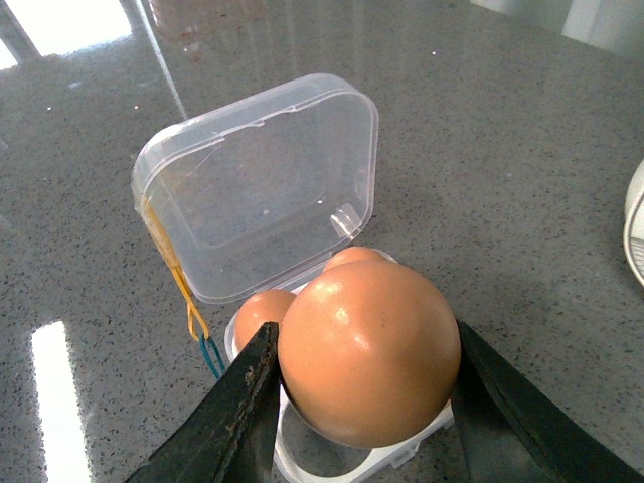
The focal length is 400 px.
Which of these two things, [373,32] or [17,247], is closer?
[17,247]

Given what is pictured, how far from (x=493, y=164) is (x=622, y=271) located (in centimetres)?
12.1

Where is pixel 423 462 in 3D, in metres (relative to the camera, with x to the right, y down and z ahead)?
(0.047, 0.102, 0.188)

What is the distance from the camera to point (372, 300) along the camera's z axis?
0.080 m

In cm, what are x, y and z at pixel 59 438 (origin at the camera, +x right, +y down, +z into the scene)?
(-14.2, 10.3, 21.4)

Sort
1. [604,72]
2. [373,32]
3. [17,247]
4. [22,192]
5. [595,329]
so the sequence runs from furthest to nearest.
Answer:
[373,32] > [604,72] > [22,192] > [17,247] > [595,329]

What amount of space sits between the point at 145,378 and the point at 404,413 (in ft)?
0.651

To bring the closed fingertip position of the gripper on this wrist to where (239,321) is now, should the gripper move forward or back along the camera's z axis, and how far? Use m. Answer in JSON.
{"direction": "forward", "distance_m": 0.084}

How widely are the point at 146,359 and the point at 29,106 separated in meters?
0.427

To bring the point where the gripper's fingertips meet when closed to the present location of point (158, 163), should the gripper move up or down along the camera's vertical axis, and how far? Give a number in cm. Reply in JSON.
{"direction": "up", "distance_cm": 5.1}

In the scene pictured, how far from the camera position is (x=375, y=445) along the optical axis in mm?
82

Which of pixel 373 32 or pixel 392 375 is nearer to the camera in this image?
pixel 392 375

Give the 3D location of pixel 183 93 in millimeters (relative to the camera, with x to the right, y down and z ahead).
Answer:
(-160, -176, 458)

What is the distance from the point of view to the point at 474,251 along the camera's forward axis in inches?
10.47

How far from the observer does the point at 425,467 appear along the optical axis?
187 millimetres

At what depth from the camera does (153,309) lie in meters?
0.261

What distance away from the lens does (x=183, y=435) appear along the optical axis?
63 mm

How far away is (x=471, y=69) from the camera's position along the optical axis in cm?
42.5

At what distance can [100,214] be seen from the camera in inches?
12.98

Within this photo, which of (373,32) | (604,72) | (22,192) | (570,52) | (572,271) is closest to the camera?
(572,271)

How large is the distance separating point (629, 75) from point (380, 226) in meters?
0.308

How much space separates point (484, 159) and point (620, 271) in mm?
130

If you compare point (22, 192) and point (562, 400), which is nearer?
point (562, 400)

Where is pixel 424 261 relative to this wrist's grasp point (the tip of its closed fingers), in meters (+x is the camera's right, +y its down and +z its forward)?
(0.059, -0.013, 0.165)

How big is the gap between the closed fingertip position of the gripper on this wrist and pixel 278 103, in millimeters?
90

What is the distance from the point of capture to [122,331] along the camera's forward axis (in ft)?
0.829

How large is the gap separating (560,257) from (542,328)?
0.057m
